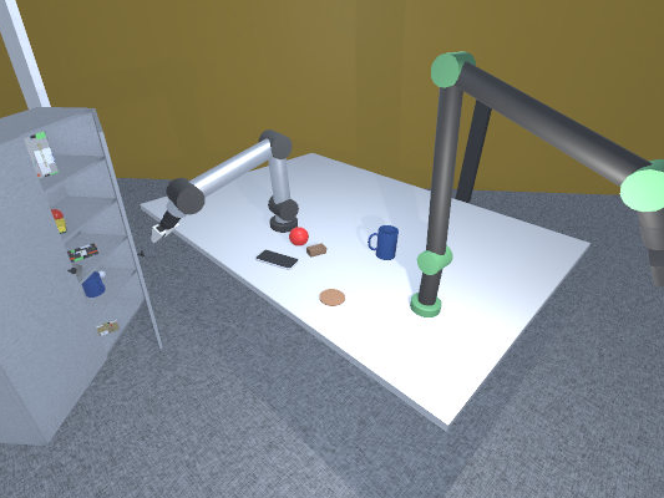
Prompt: So which is further, the phone near x=277, y=259 or the point at x=450, y=192?
Response: the phone near x=277, y=259

Prompt: Depth estimate for the point at x=273, y=201, please. Give it in centimeters.
Response: 165 cm

Prompt: Which is more close to camera, the mug near x=385, y=242 or the point at x=173, y=193?
Response: the point at x=173, y=193

Prompt: How far does the point at x=312, y=469 lie from the point of view of this shot (centimeters)?
Response: 145 cm

Prompt: How far into the scene is the point at x=526, y=240, counting from the camera (centimeters)?
Response: 167 cm

Prompt: Guess how far the point at x=394, y=257 is from the lens. Give it in centimeters.
Response: 152 cm

Prompt: I'd like the distance from the camera to the point at x=150, y=350. Give it in centimeters.
Response: 191 cm

